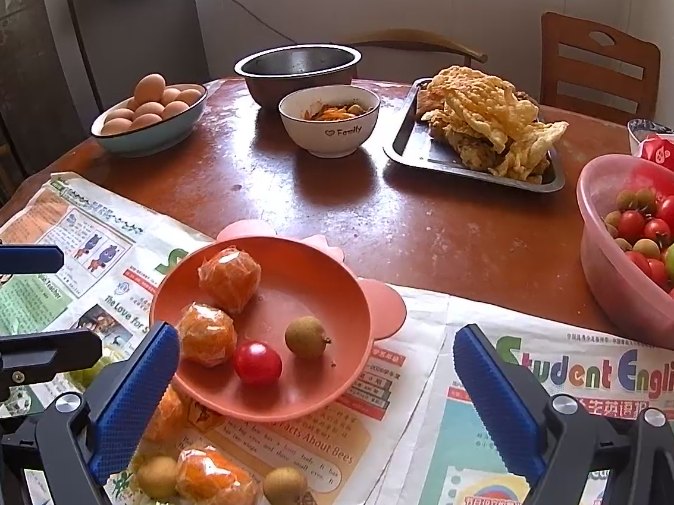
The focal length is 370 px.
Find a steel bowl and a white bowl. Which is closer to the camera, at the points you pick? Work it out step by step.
Steel bowl: pixel (285, 77), depth ≈ 43.9 cm
White bowl: pixel (325, 139), depth ≈ 37.3 cm
Comparison: 37.3 < 43.9
Answer: white bowl
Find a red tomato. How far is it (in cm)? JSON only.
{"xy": [259, 364], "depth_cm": 20.0}
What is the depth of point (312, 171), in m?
0.395
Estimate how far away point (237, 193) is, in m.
0.373
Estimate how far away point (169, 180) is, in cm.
40.7
